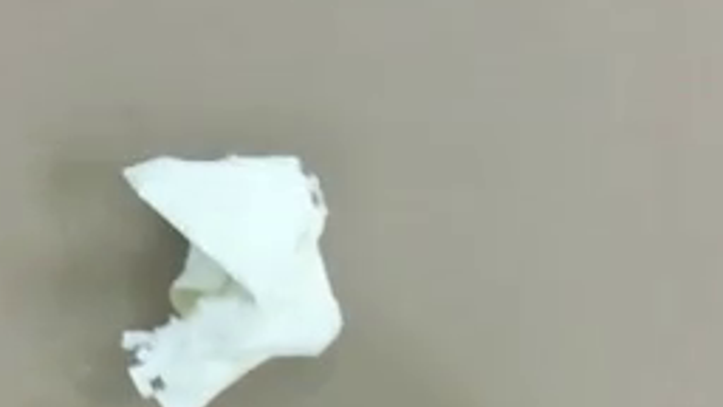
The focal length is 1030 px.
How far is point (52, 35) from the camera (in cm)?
27.1
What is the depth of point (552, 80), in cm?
28.2
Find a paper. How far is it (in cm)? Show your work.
Pixel: (252, 295)
Opposite edges: (225, 159), (233, 383)
Span in pixels = sqrt((233 - 225)**2 + (383 - 159)**2) = 224 px
Physical span ~ 5.6 cm
Depth = focal length * physical span / span in pixels = 1030 * 5.6 / 224 = 25.8 cm
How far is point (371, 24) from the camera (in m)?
0.277
